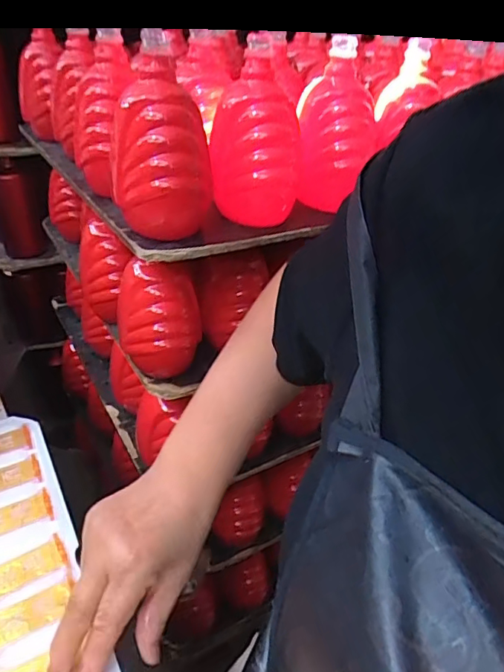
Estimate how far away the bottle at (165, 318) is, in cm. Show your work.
Opposite edges: (159, 262), (159, 379)
Real size ≈ 13.5 cm
Apparent size = 379 - 262 = 117 px
Focal length ≈ 510 px
Distance = focal length · real size / apparent size = 510 · 13.5 / 117 = 58.8 cm
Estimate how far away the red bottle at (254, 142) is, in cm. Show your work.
Opposite edges: (255, 33), (255, 228)
Real size ≈ 18.9 cm
Apparent size = 228 - 33 = 195 px
Distance = focal length · real size / apparent size = 510 · 18.9 / 195 = 49.4 cm
